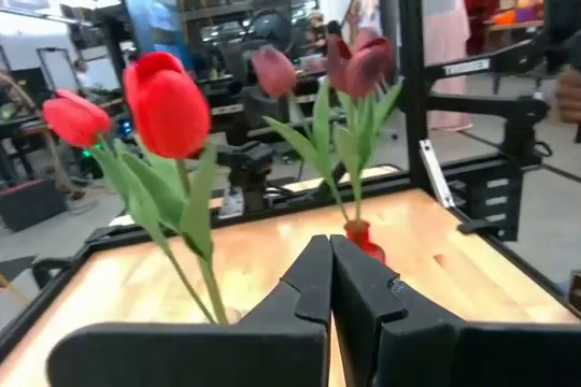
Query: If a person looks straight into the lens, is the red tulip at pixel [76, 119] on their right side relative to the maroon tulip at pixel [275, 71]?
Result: Yes
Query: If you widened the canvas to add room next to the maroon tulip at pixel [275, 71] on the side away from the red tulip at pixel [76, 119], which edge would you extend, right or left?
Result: Right
